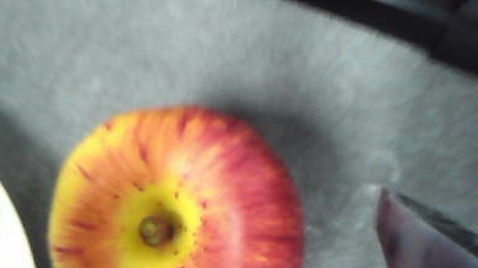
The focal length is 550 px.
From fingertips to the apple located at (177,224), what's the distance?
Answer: approx 0.007 metres
